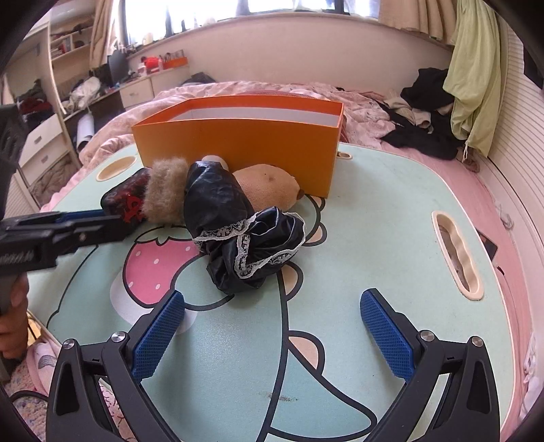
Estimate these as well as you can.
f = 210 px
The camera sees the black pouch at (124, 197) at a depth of 13.2 centimeters.
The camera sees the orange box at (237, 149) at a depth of 16.9 centimeters.
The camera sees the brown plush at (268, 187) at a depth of 14.2 centimeters.
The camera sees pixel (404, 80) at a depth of 80.5 centimeters.
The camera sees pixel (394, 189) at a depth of 19.0 centimeters.
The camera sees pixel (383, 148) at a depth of 57.8 centimeters.
